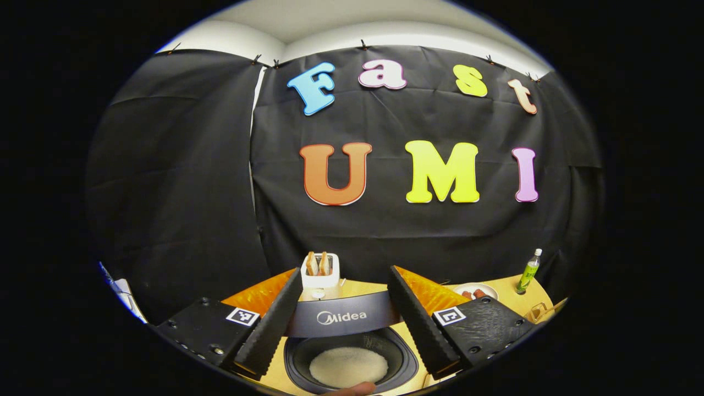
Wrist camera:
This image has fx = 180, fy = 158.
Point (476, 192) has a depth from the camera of 23.6 inches.
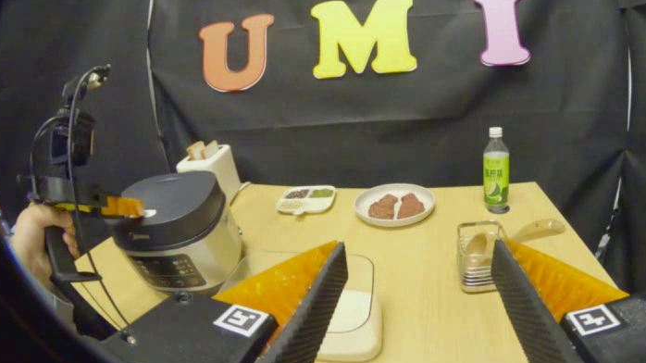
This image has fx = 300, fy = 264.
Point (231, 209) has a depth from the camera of 33.7 inches.
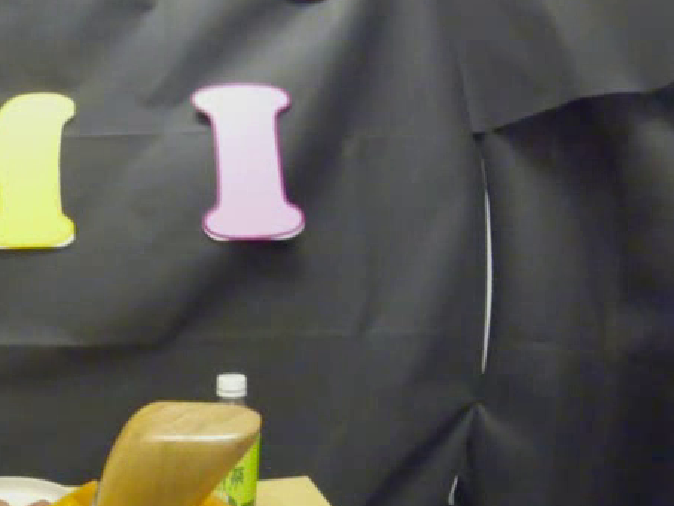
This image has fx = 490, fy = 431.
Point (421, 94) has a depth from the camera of 36.7 inches.
